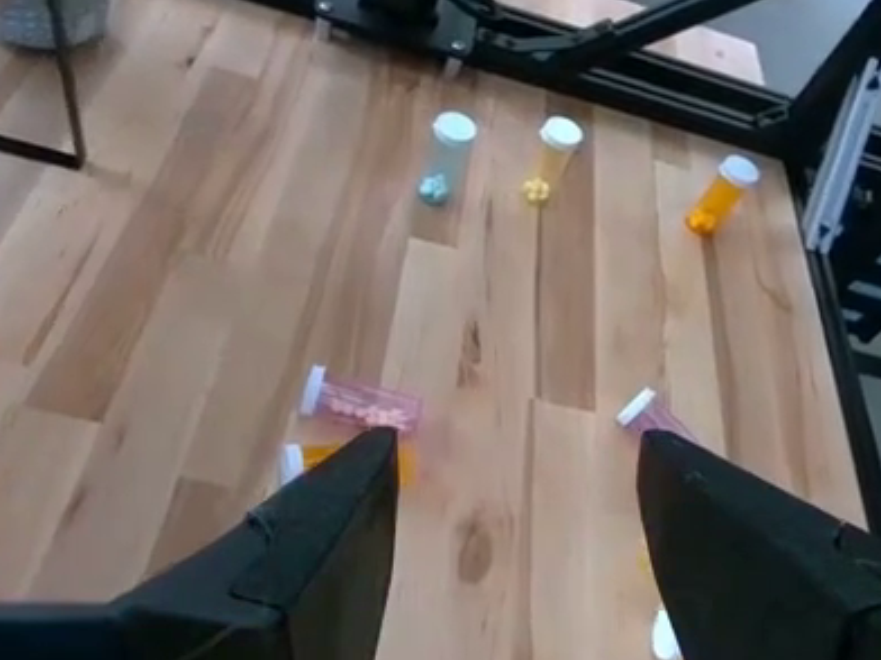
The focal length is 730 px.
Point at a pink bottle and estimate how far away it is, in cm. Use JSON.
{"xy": [362, 407], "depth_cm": 40.3}
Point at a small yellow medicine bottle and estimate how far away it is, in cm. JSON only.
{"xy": [738, 176], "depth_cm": 52.0}
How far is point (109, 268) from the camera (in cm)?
41.0
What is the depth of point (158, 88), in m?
0.498
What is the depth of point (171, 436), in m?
0.369
